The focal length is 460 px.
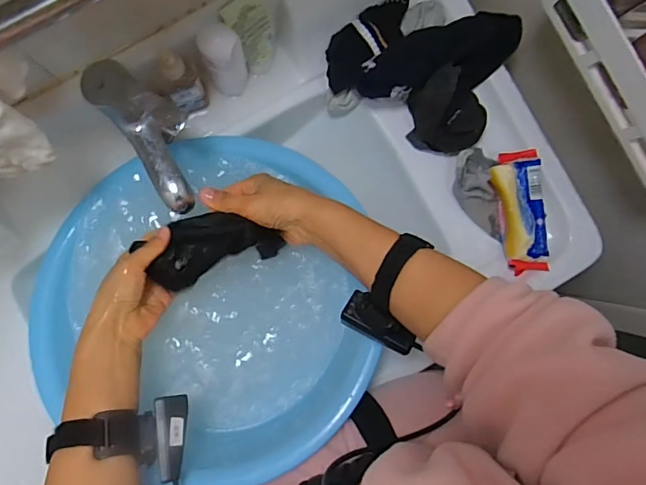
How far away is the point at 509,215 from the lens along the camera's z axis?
0.569 m

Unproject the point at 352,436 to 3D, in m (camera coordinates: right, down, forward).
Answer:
(0.029, 0.188, 0.455)

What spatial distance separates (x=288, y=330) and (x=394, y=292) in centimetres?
21.1

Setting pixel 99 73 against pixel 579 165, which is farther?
pixel 579 165

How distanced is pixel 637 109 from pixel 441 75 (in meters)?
0.192

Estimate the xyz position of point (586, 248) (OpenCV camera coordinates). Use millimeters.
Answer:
(323, 7, 579)

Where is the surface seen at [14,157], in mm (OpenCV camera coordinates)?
(-221, -61, 325)

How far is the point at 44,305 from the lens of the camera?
1.606 ft

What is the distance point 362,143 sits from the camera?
24.31 inches

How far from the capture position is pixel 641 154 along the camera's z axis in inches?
17.27

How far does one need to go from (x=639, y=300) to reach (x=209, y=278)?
0.654m

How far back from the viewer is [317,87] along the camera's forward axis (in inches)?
22.21

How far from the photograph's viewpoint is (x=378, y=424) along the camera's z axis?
456 mm

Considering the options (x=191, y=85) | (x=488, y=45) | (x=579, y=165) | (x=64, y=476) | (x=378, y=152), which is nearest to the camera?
(x=64, y=476)

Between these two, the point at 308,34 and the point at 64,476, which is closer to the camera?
the point at 64,476

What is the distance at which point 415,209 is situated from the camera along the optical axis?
612 mm

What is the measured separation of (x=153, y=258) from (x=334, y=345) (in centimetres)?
23.4

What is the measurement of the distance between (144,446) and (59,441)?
0.067m

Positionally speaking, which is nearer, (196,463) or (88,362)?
(88,362)

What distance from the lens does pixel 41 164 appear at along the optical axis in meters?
0.349

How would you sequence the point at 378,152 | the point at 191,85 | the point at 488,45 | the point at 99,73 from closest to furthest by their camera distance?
the point at 99,73
the point at 191,85
the point at 488,45
the point at 378,152

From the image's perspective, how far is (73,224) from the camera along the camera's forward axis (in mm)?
516

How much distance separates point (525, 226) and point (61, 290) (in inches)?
20.95
